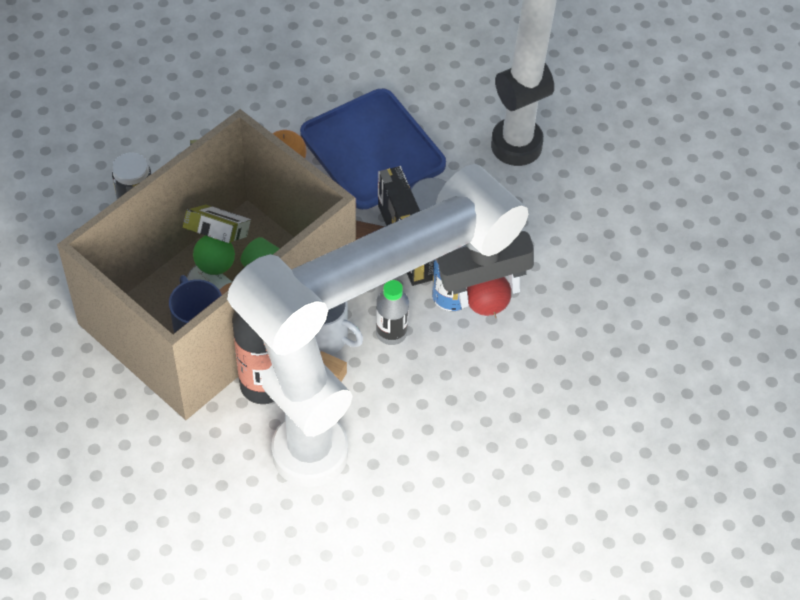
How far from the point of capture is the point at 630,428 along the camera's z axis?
8.169 ft

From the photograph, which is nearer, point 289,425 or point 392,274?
point 392,274

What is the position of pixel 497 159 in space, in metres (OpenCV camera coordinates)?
(0.172, -0.248, 2.790)

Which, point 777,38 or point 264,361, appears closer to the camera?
point 264,361

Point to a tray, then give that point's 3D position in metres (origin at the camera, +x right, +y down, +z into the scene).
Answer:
(371,144), at (-0.050, -0.275, 2.799)

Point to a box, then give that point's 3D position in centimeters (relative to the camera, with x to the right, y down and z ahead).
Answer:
(216,223), at (-29.2, -12.2, 251.3)

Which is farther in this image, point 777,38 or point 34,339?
point 777,38

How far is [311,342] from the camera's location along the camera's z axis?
2.131 m

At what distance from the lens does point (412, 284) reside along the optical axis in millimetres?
2628

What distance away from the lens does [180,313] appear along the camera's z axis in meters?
2.546

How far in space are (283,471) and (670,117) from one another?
3.272 ft

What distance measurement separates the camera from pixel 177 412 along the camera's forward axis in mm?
2483

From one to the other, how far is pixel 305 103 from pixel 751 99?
812mm

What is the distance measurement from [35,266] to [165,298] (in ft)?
0.757

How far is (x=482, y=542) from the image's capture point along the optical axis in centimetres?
237.3

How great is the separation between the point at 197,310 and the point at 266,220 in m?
0.226

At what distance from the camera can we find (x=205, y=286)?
250.9cm

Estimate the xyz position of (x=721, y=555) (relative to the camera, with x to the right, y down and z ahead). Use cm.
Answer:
(48.2, 38.3, 237.0)

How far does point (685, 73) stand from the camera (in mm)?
2916
